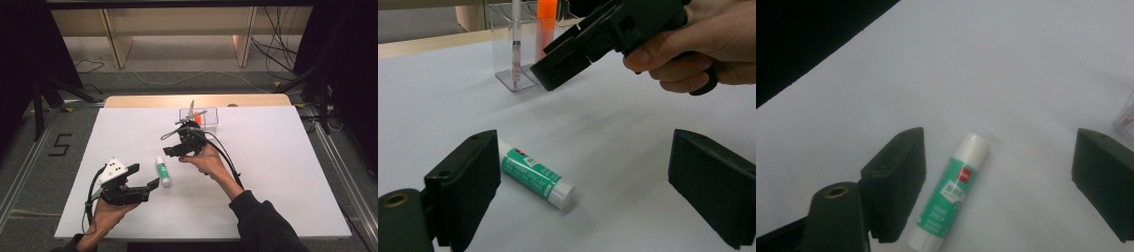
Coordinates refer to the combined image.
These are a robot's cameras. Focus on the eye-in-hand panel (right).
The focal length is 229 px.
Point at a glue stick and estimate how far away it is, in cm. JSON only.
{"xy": [950, 193], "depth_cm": 17.3}
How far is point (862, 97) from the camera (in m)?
0.272
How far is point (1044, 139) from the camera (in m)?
0.199
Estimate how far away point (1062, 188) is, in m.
0.178
